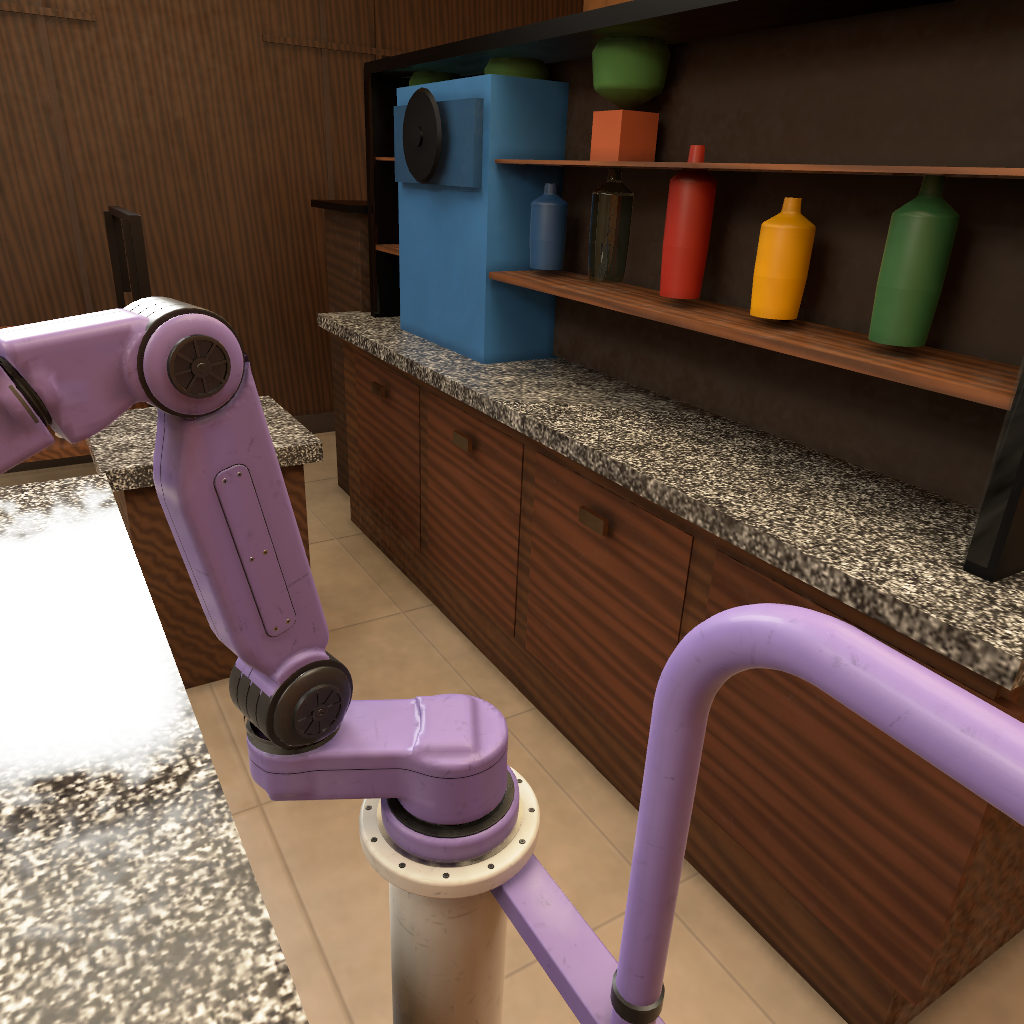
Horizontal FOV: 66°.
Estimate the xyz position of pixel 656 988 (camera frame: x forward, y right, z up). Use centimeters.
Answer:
(53.6, 9.8, -32.5)

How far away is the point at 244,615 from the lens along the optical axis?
1.888 ft

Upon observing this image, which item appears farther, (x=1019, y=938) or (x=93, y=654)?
(x=1019, y=938)

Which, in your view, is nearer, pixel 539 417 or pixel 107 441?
pixel 539 417

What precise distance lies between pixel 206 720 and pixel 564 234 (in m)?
1.798

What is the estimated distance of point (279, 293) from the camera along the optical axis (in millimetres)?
4465

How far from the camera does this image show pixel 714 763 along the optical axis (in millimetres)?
1763

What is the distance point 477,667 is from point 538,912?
1996 mm

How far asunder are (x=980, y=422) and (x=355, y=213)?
2566mm

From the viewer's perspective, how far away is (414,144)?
8.303ft

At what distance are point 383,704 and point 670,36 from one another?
1.833 m

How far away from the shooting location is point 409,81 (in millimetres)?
2820

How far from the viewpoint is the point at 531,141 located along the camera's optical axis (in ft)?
7.765

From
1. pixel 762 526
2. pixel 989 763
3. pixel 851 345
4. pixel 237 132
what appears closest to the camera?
pixel 989 763

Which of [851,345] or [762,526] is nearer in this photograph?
[762,526]

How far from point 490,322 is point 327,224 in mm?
1467

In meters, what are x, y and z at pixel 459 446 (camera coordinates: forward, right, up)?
(2.498, -0.167, 0.208)

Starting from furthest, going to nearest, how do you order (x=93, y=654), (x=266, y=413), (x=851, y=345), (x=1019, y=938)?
(x=266, y=413) > (x=1019, y=938) > (x=851, y=345) > (x=93, y=654)

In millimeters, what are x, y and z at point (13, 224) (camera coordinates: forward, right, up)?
(3718, -2355, 1358)

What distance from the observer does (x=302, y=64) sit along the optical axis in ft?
13.488

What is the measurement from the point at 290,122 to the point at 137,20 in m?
0.795

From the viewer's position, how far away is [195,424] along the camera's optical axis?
19.88 inches

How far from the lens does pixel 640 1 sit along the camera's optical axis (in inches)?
66.76
